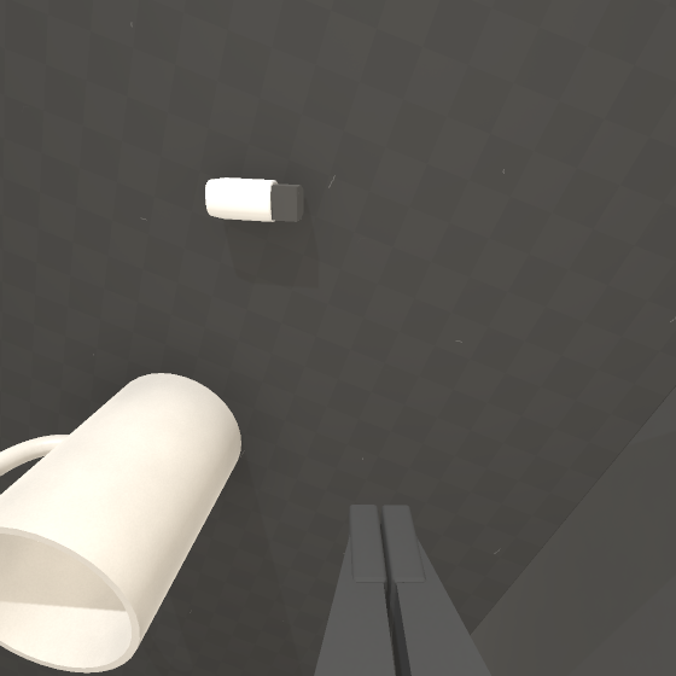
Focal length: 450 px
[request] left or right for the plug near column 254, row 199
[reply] Left for the plug near column 254, row 199.
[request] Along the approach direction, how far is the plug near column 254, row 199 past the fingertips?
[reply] 10.8 centimeters ahead.
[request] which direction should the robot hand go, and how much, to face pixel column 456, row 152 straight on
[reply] 3.8 centimeters to the right and 8.3 centimeters up to line up with pixel column 456, row 152.
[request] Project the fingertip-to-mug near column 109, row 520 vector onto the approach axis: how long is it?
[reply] 5.1 centimeters or so.
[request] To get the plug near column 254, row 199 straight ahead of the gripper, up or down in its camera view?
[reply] Shift up.
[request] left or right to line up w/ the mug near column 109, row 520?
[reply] For the mug near column 109, row 520, it's left.
